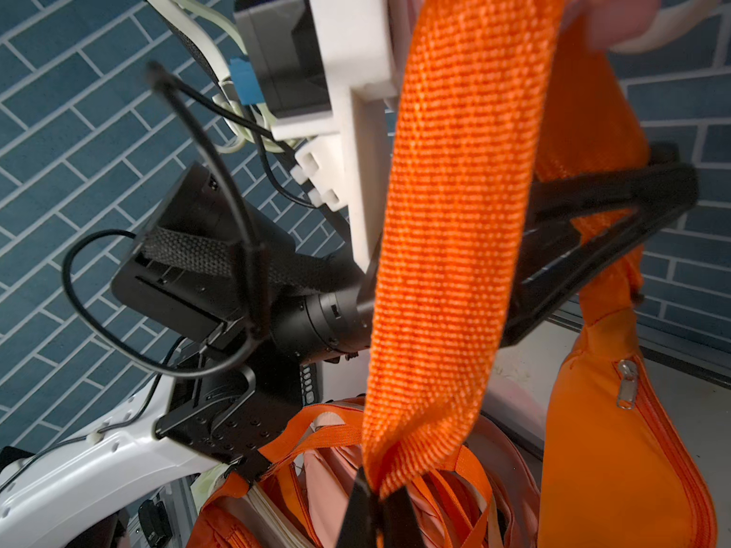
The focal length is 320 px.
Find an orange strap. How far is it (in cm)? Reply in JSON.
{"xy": [482, 44], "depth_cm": 6.0}
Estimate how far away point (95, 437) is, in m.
0.195
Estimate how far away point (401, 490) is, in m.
0.082
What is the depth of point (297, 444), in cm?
45.1
